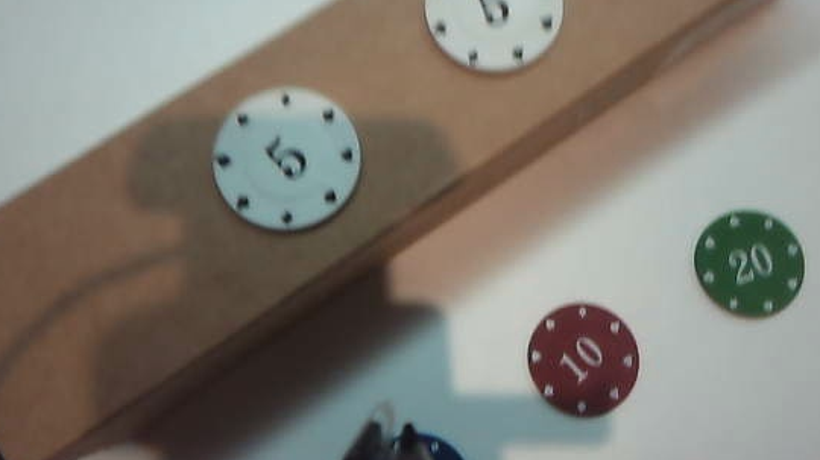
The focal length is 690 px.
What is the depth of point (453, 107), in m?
0.188
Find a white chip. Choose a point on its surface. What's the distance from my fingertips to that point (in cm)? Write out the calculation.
Where the fingertips would meet: pixel (387, 452), depth ~ 9.5 cm
White chip: pixel (287, 148), depth ~ 18.3 cm
Ahead = object depth - fingertip depth = 18.3 - 9.5 = 8.8 cm
Right of the fingertips ~ -3.5 cm
Down from the fingertips ~ -4.5 cm
Total distance = sqrt(ahead**2 + right**2 + down**2) = sqrt(8.8**2 + (-3.5)**2 + (-4.5)**2) = 10.5 cm
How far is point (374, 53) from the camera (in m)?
0.190
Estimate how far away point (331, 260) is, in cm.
18.0
